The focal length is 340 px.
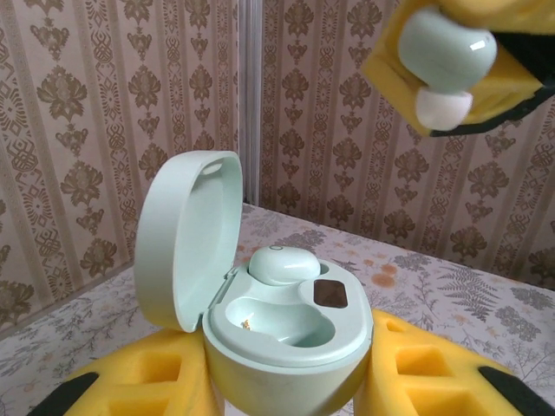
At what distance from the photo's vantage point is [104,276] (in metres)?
0.601

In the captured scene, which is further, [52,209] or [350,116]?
[350,116]

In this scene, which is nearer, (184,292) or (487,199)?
(184,292)

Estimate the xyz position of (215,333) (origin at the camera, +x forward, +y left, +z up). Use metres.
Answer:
(0.068, 0.013, -0.025)

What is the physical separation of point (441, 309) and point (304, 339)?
0.537m

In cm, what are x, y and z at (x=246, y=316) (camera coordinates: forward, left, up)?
(7.8, 0.8, -2.5)

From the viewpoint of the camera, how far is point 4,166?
17.07 inches

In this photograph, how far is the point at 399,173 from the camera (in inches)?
28.11

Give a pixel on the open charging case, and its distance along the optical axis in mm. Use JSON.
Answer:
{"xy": [290, 334], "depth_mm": 77}

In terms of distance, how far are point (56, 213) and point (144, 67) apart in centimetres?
27.9

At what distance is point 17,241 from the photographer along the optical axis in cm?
46.7

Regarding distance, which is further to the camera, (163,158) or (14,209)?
(163,158)

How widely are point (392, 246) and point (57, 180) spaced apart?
2.006 feet

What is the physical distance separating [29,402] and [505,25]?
504 millimetres

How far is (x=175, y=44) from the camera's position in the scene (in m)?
0.617

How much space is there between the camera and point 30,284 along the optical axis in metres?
0.496

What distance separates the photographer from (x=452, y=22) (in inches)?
2.76

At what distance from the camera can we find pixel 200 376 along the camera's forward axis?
61mm
